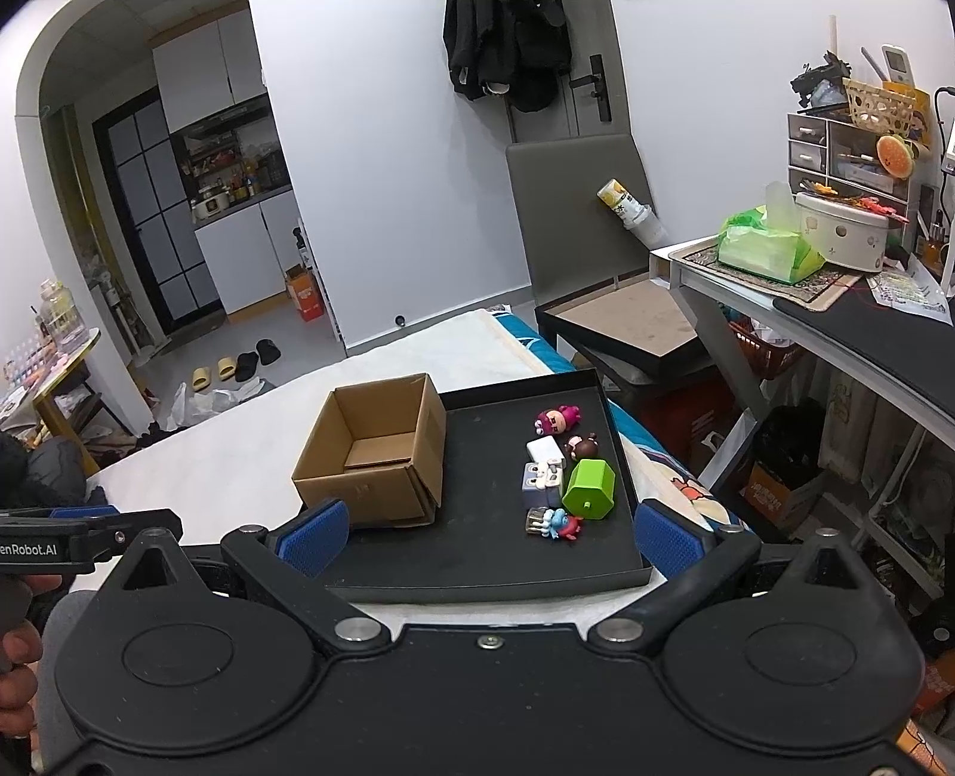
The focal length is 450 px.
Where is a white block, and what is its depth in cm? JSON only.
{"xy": [545, 449], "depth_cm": 56.3}
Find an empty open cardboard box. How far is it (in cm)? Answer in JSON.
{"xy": [376, 451], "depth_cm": 64.8}
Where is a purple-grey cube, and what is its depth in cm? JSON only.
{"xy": [541, 478], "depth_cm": 50.0}
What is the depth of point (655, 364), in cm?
67.6
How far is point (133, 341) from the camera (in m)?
2.565
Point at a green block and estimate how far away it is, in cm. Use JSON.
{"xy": [590, 491], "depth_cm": 46.1}
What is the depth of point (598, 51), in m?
0.965
